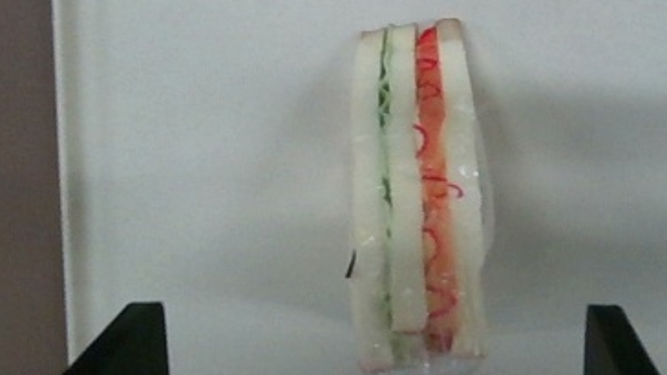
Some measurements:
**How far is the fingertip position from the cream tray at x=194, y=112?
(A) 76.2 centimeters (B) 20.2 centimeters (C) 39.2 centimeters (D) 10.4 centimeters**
B

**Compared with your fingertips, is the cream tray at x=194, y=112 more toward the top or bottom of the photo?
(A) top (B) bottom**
A

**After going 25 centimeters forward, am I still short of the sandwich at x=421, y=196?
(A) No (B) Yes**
A

